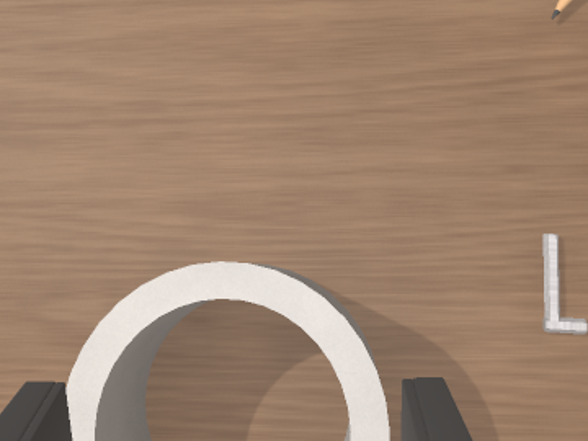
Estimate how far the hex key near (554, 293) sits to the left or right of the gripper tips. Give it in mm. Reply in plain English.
The lateral offset of the hex key near (554, 293) from the gripper fingertips is 104 millimeters right.

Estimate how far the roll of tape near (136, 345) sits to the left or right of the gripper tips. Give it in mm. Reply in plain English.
The lateral offset of the roll of tape near (136, 345) from the gripper fingertips is 39 millimeters left.

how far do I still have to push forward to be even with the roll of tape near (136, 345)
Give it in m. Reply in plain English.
The forward offset of the roll of tape near (136, 345) from the gripper's fingertips along the approach axis is 0.064 meters.

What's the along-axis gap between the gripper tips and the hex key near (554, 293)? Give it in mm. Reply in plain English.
Counting only the direction the gripper points, the hex key near (554, 293) is ahead of the jaw tips by 90 millimeters.

